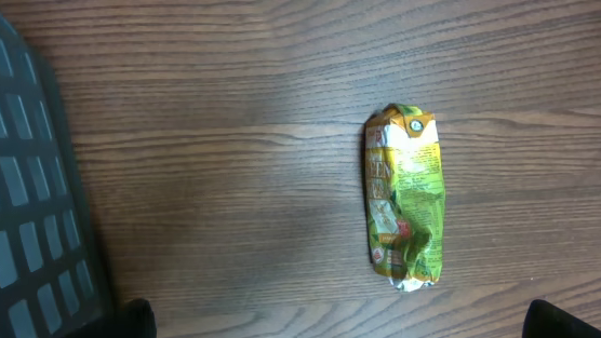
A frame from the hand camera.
How far does the green packet at column 404, row 184 sit to either side of the jaws in centimetres?
Answer:
right: 5.3
how far away is the green packet at column 404, row 184 from the camera in this shot
I need it in centimetres. Number only.
Answer:
25.8
